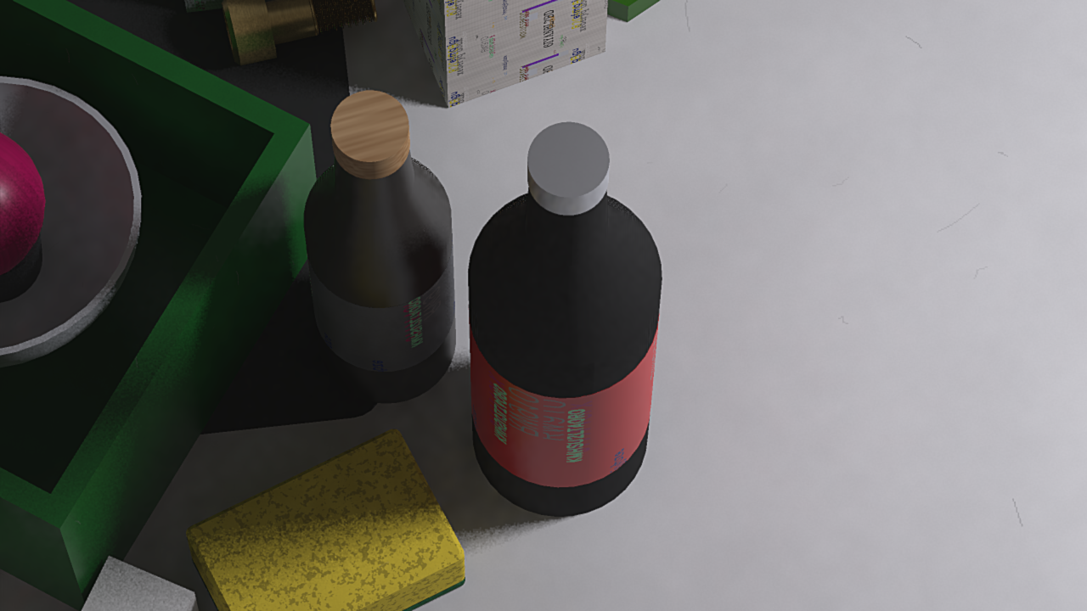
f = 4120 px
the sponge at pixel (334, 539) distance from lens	1.72 m
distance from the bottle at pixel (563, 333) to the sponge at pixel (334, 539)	0.19 m
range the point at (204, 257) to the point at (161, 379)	0.05 m
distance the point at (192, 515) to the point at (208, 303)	0.12 m
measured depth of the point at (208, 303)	1.69 m
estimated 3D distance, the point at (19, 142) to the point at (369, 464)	0.20 m
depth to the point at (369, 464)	1.73 m
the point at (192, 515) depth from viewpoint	1.77 m
